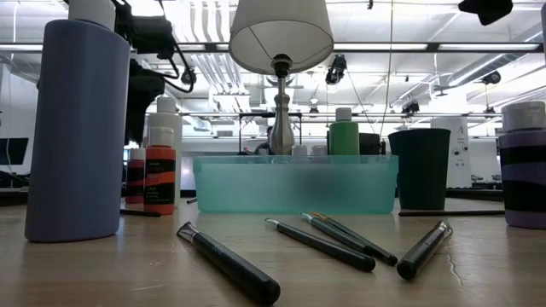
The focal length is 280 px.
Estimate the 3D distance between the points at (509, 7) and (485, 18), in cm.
3.5
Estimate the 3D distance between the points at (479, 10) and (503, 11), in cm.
4.1
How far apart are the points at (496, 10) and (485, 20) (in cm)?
5.2
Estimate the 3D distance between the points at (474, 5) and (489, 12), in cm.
3.0
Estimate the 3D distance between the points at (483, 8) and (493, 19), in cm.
5.1
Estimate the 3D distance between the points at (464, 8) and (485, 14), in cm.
4.6
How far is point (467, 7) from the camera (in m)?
0.41
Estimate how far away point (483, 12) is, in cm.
42.1
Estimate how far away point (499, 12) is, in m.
0.42
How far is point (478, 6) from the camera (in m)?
0.41
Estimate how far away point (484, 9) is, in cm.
41.7
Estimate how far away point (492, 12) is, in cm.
42.3
